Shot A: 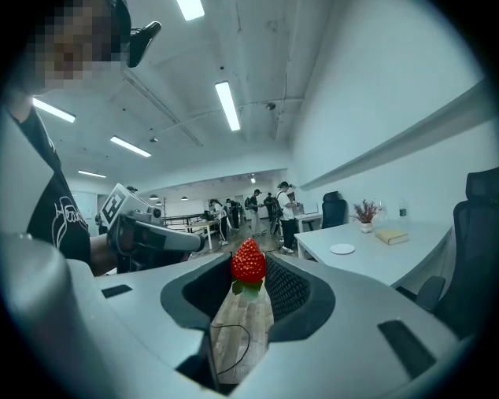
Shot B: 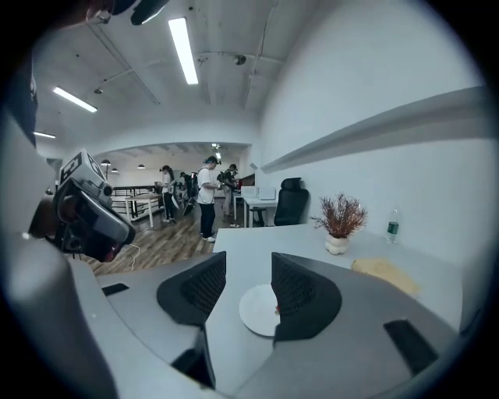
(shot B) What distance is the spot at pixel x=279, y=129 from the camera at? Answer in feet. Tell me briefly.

About 5.6 ft.

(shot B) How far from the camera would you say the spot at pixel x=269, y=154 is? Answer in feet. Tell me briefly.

Roughly 7.2 ft from the viewpoint.

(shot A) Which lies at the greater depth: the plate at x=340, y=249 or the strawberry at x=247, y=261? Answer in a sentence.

I'd go with the plate.

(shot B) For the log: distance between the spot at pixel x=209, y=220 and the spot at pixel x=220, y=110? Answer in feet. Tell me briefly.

Just about 9.0 ft.

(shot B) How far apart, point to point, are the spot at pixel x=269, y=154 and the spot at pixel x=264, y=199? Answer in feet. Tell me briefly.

Approximately 2.8 ft.

